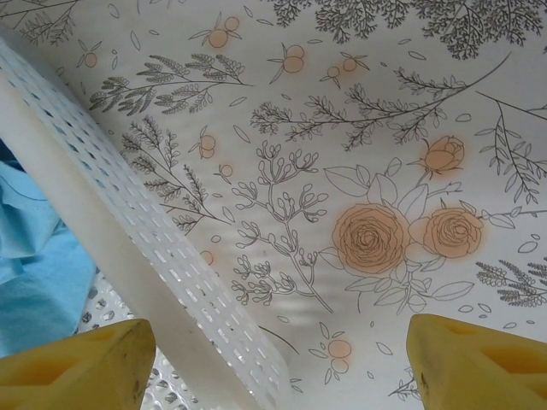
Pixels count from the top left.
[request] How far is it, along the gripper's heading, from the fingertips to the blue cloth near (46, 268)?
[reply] 10.9 centimeters
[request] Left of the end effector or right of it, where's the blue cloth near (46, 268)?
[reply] Left
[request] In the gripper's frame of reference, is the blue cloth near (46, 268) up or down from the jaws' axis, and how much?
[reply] Down: 5.7 centimeters
